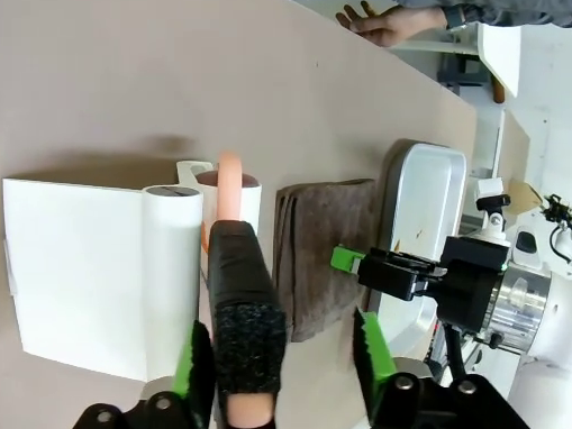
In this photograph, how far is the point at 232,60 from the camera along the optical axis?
0.274m

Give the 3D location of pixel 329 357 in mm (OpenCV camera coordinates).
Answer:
(56, 182, 492)

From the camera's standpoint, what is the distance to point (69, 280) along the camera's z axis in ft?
0.590

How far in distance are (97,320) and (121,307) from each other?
0.019 metres

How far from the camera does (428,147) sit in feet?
1.782

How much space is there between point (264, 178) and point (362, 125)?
159mm

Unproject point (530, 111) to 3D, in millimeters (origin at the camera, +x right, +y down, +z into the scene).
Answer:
(2149, -931, 3057)

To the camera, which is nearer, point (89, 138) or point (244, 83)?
point (89, 138)

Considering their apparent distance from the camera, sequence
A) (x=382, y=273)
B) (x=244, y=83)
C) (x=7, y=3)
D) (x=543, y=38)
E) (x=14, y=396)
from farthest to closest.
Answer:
(x=543, y=38) > (x=382, y=273) > (x=244, y=83) > (x=14, y=396) > (x=7, y=3)

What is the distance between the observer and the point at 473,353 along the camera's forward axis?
7.490 ft

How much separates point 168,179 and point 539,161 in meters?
3.607

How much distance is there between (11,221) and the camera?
17.6cm

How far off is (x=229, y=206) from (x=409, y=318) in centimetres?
60.1

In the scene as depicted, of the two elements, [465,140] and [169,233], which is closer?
[169,233]

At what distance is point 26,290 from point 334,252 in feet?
0.973

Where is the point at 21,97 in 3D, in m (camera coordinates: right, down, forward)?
(-0.134, -0.062, 0.171)

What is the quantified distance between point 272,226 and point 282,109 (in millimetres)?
100

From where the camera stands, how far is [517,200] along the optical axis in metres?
2.003

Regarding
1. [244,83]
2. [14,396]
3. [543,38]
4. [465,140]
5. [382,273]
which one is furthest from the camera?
[543,38]

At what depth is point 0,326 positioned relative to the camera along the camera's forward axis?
7.14 inches

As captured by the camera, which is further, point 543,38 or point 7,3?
point 543,38

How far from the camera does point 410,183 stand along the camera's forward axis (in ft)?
1.875

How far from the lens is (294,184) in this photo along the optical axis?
0.361 metres
